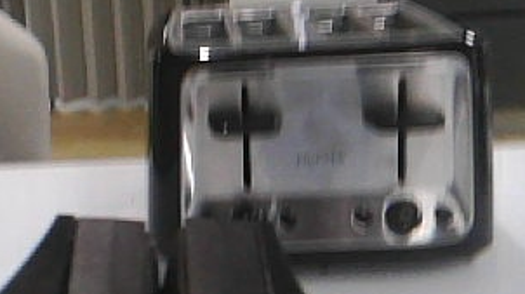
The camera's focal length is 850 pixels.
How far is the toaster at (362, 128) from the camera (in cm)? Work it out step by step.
True size ≈ 25.0 cm
Endpoints: (150, 128), (489, 128)
Apparent size = 489 - 150 = 339 px
Depth = focal length · true size / apparent size = 850 · 25.0 / 339 = 62.7 cm
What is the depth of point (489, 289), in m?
0.619
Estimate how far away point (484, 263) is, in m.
0.661
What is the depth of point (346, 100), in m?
0.625
